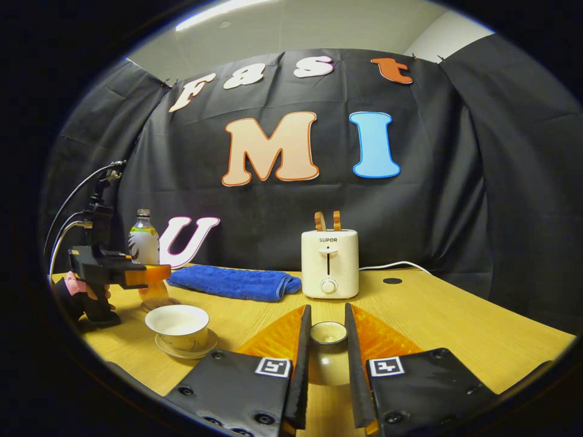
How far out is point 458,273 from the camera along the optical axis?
0.46 meters

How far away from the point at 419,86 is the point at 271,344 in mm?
1070

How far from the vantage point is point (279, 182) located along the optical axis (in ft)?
2.35

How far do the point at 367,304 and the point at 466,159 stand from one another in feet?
2.08

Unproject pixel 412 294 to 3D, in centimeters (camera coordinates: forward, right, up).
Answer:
(35.1, 27.1, -20.2)

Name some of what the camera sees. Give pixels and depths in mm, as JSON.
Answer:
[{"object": "toaster", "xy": [330, 263], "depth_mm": 392}, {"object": "teacup lid", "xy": [328, 349], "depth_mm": 95}, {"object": "blue towel", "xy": [232, 281], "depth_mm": 474}]

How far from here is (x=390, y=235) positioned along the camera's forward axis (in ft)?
1.92

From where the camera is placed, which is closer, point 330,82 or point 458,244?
point 458,244

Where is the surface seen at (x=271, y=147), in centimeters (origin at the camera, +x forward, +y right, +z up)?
(70.9, -8.9, 31.0)

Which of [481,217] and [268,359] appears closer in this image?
[268,359]

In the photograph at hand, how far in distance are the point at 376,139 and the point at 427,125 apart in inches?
9.27

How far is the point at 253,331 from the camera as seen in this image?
274 mm

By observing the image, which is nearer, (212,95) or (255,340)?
(255,340)

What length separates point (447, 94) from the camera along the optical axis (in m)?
0.47

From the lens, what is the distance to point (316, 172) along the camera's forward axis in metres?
0.68

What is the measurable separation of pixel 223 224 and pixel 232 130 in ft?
1.50

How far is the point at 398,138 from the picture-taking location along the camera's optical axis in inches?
22.98

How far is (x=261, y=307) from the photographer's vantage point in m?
0.38
